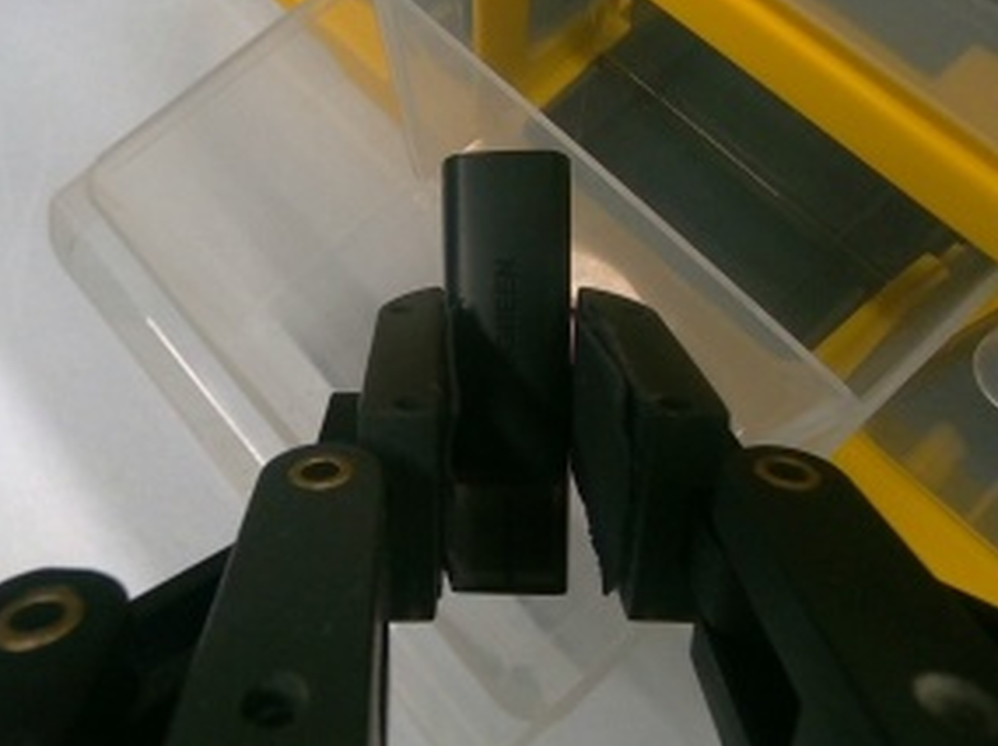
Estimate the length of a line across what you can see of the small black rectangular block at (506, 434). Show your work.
Real size ~ 5.4 cm
Opposite edges: (506, 152), (506, 593)
Apparent size = 593 - 152 = 441 px
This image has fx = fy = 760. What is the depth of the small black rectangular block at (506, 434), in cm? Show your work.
Depth = focal length * real size / apparent size = 760 * 5.4 / 441 = 9.3 cm
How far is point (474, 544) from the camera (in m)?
0.09
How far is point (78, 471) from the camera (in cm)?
21.9
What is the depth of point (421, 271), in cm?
23.5
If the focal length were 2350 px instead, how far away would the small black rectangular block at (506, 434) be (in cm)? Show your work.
Depth = focal length * real size / apparent size = 2350 * 5.4 / 441 = 28.8 cm
